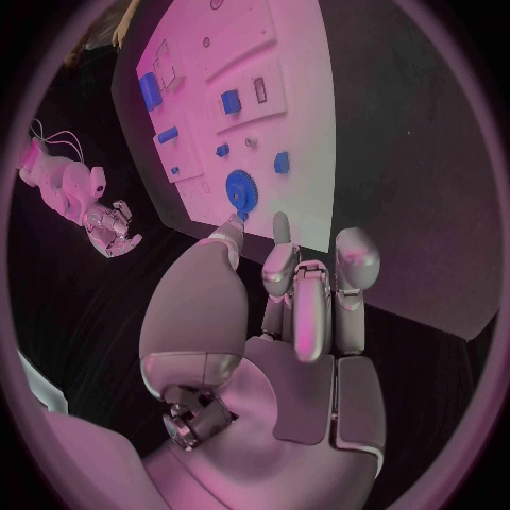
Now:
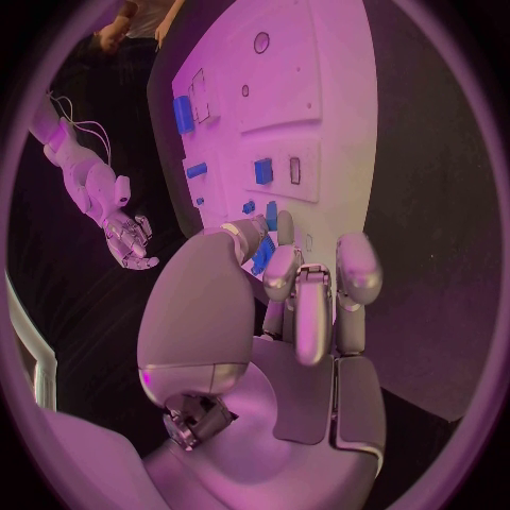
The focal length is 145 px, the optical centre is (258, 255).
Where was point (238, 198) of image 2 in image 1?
[211, 148]
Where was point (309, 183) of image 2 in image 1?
[275, 95]
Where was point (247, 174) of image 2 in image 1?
[216, 116]
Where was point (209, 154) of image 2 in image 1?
[179, 116]
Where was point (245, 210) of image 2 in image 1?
[219, 153]
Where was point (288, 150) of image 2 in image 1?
[251, 74]
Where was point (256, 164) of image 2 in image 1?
[223, 95]
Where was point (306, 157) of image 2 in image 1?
[268, 73]
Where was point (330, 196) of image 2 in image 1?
[297, 102]
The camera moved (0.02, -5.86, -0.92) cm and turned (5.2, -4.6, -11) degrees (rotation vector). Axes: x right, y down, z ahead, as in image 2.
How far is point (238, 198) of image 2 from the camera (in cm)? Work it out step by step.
In image 1: (211, 148)
Lens distortion: too large to triangulate
Depth ≈ 24.4 cm
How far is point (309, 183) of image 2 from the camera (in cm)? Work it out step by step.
In image 1: (275, 95)
Lens distortion: too large to triangulate
Depth ≈ 13.6 cm
